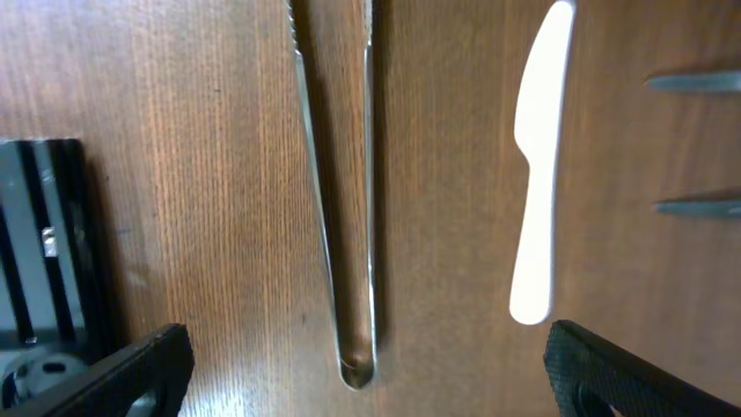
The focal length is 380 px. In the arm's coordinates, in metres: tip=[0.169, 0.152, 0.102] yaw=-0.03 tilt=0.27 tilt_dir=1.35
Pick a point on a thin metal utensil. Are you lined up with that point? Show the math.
Thin metal utensil: at (356, 371)
Spot straight below the gripper: (358, 229)
Error right in the image ~ -0.001 m
Error up in the image ~ -0.089 m
Image right, in the arm's axes = (cos(yaw), sin(yaw)) = (cos(-0.03), sin(-0.03)) = (1.000, -0.030)
Image up, in the arm's axes = (-sin(yaw), cos(yaw)) = (0.030, 1.000)
Move = error right * image right + error up * image up = -0.001 * (1.000, -0.030) + (-0.089) * (0.030, 1.000) = (-0.004, -0.089) m
Goal = tip + move = (0.169, 0.152) + (-0.004, -0.089) = (0.165, 0.063) m
Length of the move = sqrt((-0.004)**2 + (-0.089)**2) = 0.089 m
Lined up (within 0.02 m)? 0.089 >= 0.02, so no
